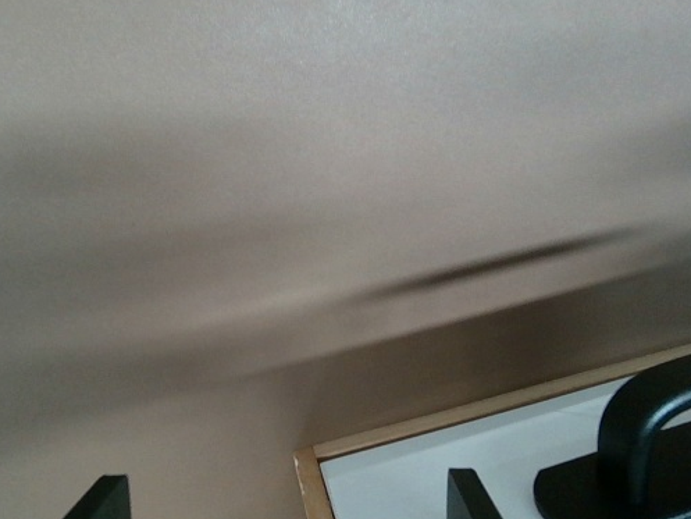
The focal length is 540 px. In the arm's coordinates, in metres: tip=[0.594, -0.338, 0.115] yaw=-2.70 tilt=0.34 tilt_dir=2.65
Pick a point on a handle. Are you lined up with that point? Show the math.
Handle: pixel (687, 383)
Going straight down, the gripper lands at: (255, 319)
Gap right in the picture ≈ 0.170 m
Gap up in the picture ≈ -0.006 m
Picture right, in the arm's axes = (cos(yaw), sin(yaw)) = (cos(-2.70), sin(-2.70)) = (-0.904, -0.427)
Picture up, in the arm's axes = (-sin(yaw), cos(yaw)) = (0.427, -0.904)
Move = gap right * picture right + gap up * picture up = 0.170 * (-0.904, -0.427) + (-0.006) * (0.427, -0.904) = (-0.156, -0.067) m
Target = tip + move = (0.594, -0.338) + (-0.156, -0.067) = (0.438, -0.405) m
Distance to move = sqrt((-0.156)^2 + (-0.067)^2) = 0.170 m
Lined up (within 0.02 m)? 0.170 >= 0.02, so no
